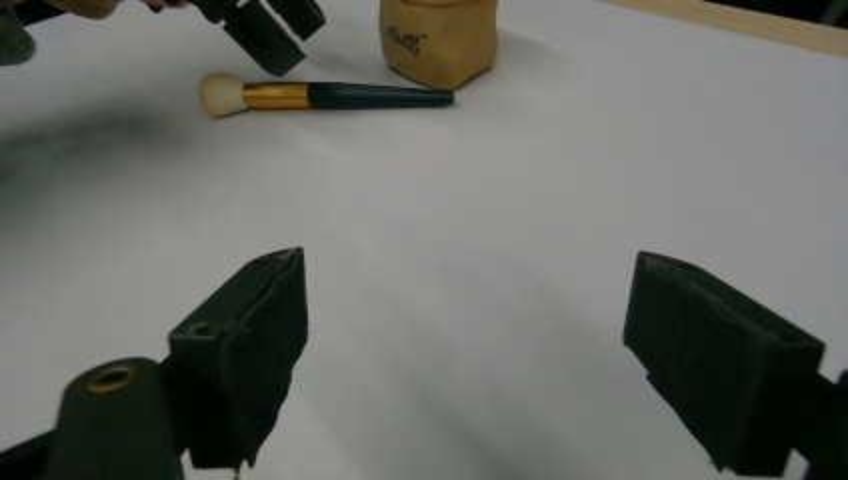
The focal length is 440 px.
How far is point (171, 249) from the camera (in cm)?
23.3
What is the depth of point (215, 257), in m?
0.23
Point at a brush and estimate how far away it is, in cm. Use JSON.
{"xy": [231, 95], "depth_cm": 29.8}
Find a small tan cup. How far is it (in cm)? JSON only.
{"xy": [437, 33], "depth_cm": 27.2}
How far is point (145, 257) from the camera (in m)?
0.23
